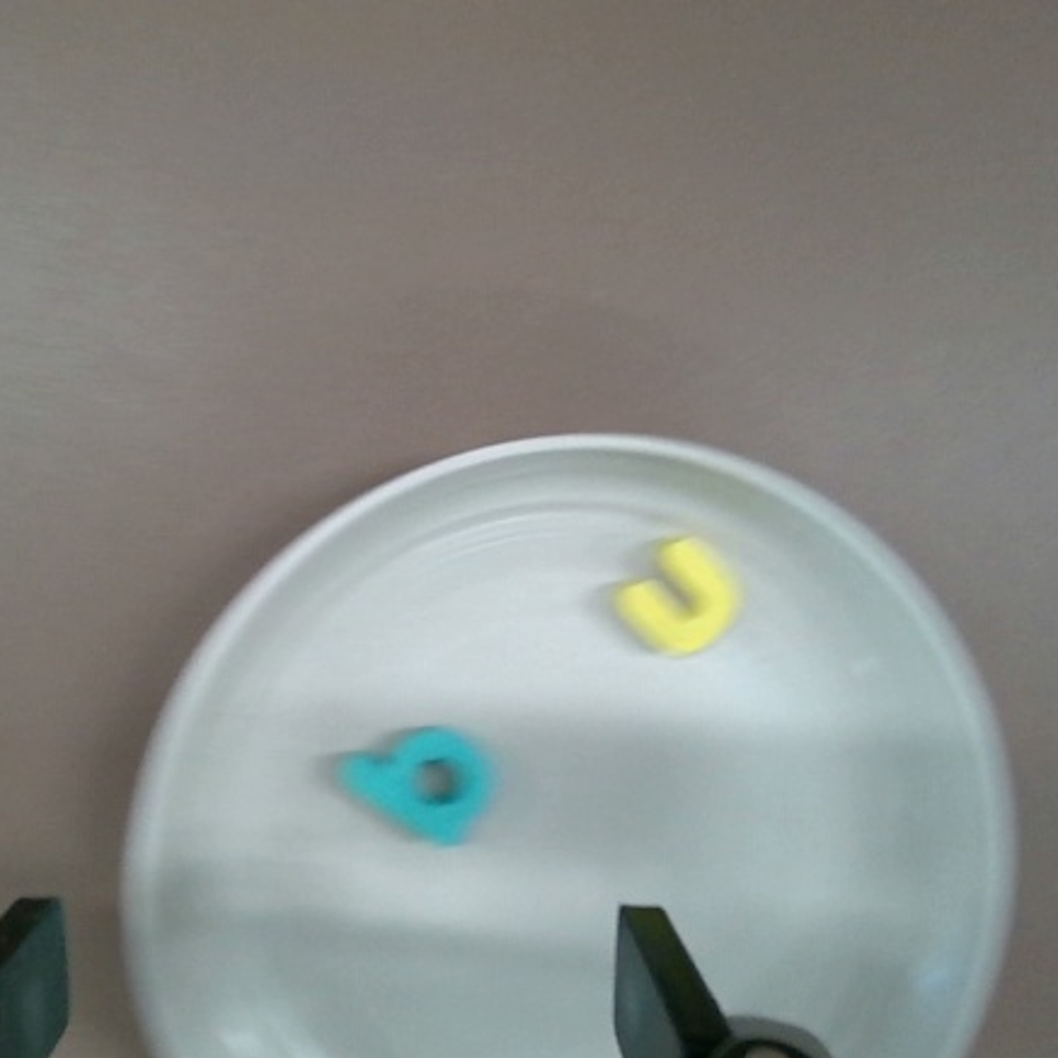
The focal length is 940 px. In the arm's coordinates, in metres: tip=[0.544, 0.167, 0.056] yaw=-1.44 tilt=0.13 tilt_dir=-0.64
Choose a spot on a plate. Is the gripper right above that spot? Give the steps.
Plate: pixel (792, 972)
Going straight down, the gripper lands at: (340, 833)
Offset right in the image: about 0.112 m
Offset up in the image: about -0.040 m
Image right, in the arm's axes = (cos(yaw), sin(yaw)) = (cos(-1.44), sin(-1.44)) = (0.130, -0.991)
Image up, in the arm's axes = (-sin(yaw), cos(yaw)) = (0.991, 0.130)
Move = offset right * image right + offset up * image up = 0.112 * (0.130, -0.991) + (-0.040) * (0.991, 0.130) = (-0.025, -0.116) m
Target = tip + move = (0.544, 0.167) + (-0.025, -0.116) = (0.519, 0.051) m
Distance to move = sqrt((-0.025)^2 + (-0.116)^2) = 0.119 m
Lined up (within 0.02 m)? 0.119 >= 0.02, so no
